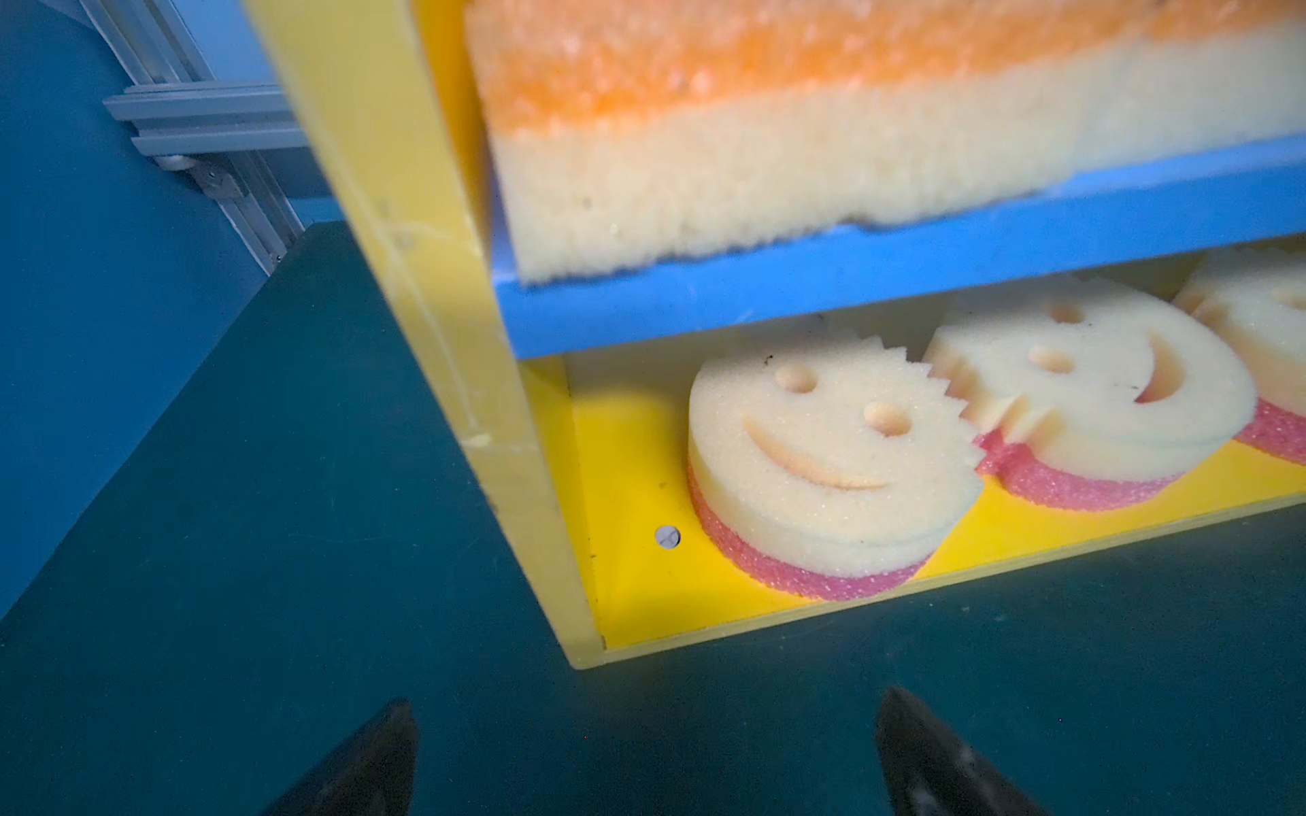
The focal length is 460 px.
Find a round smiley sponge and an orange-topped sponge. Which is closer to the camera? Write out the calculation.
Round smiley sponge: pixel (836, 483), depth: about 15.2 cm
Orange-topped sponge: pixel (696, 128), depth: about 4.7 cm
Depths: 4.7 < 15.2
Answer: orange-topped sponge
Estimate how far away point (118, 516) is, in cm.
21.3
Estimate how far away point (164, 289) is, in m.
0.304
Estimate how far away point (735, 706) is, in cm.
15.7
